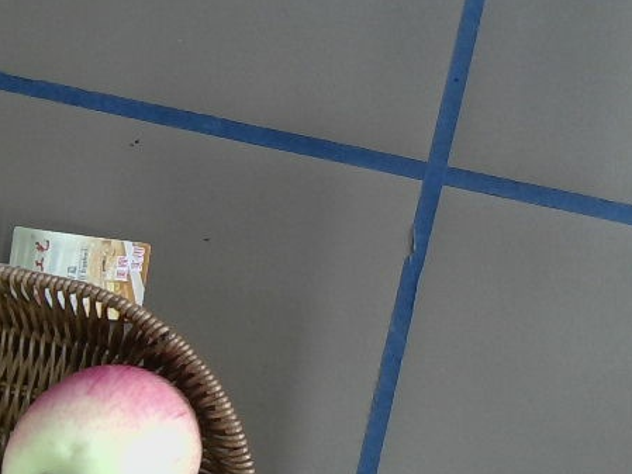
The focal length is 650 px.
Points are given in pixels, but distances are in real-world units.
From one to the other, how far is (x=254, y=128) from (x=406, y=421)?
0.174 meters

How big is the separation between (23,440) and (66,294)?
70mm

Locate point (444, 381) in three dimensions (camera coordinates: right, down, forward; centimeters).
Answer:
(6.7, 7.5, 33.9)

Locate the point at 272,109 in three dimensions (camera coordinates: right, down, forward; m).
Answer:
(-0.023, -0.068, 0.347)

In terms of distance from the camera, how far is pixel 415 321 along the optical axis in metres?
0.340

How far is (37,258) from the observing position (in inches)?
13.36

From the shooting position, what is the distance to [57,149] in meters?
0.353

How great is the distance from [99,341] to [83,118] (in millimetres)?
120

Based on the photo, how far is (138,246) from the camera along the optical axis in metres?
0.348

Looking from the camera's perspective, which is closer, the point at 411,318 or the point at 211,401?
the point at 211,401

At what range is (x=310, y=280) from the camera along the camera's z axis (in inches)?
13.53

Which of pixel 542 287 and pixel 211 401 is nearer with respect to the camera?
pixel 211 401

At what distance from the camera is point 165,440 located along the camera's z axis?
0.279 m

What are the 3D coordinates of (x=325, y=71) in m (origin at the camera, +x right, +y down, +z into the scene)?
(0.005, -0.088, 0.345)

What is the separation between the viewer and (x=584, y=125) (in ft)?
1.104

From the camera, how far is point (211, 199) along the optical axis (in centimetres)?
34.8

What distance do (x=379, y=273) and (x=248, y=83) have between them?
0.123 meters

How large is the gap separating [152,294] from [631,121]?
266 mm

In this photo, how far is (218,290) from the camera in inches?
13.64

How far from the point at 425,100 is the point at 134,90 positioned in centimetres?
15.6
